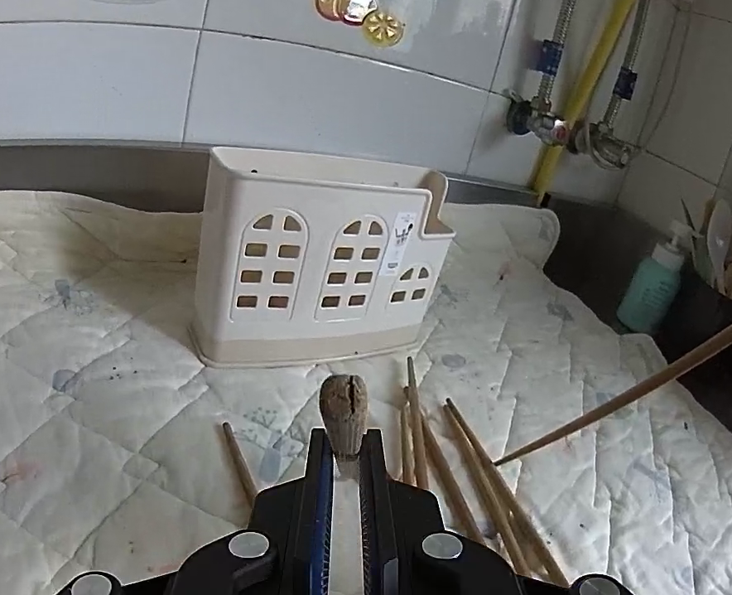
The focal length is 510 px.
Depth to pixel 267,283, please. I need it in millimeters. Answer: 336 millimeters
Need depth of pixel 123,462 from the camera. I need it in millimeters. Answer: 251 millimeters
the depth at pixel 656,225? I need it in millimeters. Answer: 692 millimeters
